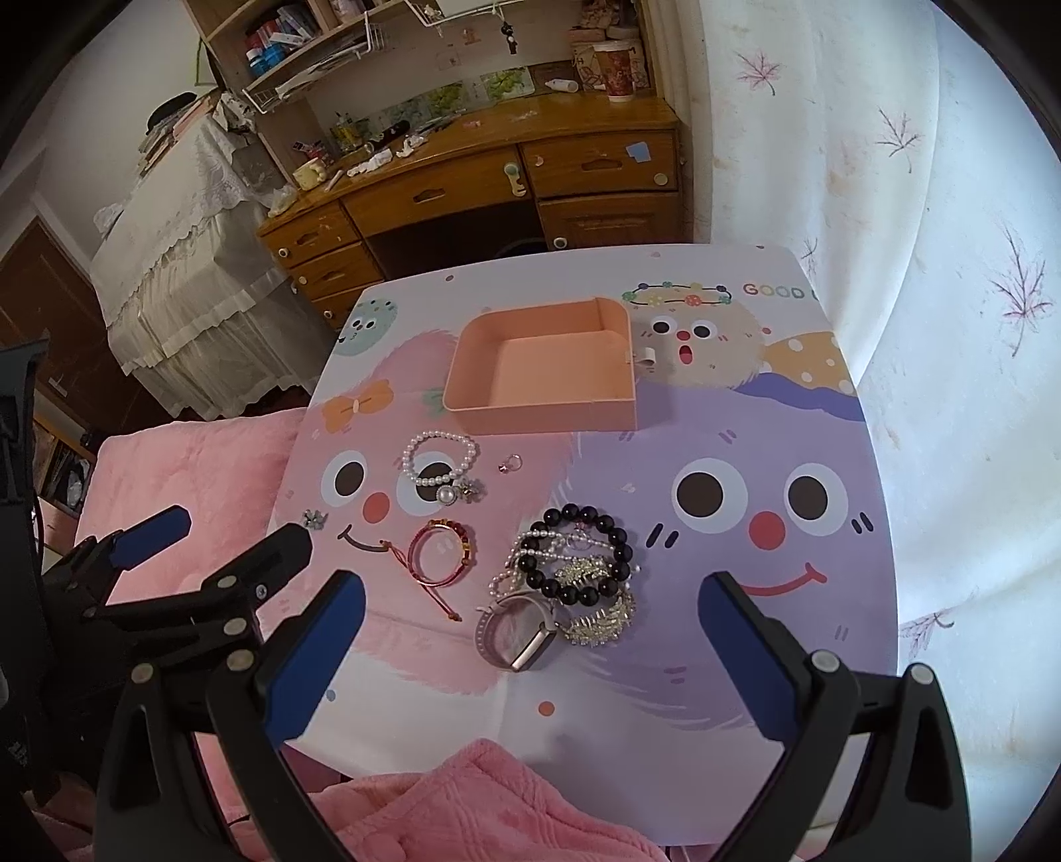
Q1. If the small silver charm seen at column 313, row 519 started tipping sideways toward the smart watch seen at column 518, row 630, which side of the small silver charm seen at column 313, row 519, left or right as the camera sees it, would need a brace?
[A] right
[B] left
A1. [A]

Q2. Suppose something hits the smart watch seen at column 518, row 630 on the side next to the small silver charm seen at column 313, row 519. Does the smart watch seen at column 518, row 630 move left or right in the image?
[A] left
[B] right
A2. [B]

